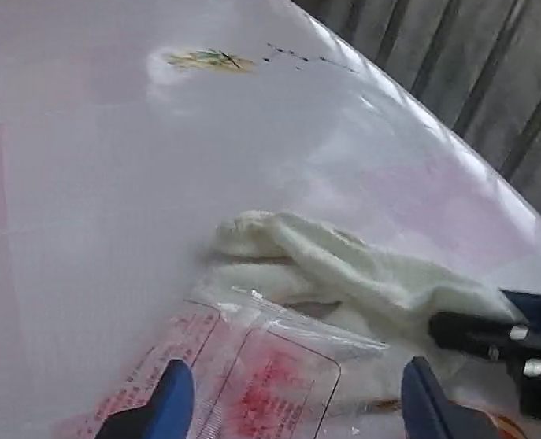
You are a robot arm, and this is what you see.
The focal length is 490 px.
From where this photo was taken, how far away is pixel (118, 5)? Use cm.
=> 44.0 cm
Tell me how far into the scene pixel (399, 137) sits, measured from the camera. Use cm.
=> 35.0 cm
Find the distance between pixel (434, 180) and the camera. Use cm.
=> 31.7 cm
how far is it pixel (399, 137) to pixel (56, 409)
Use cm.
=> 29.2 cm
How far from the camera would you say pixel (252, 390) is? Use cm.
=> 18.1 cm
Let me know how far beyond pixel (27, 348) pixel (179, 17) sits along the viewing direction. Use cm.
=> 26.4 cm
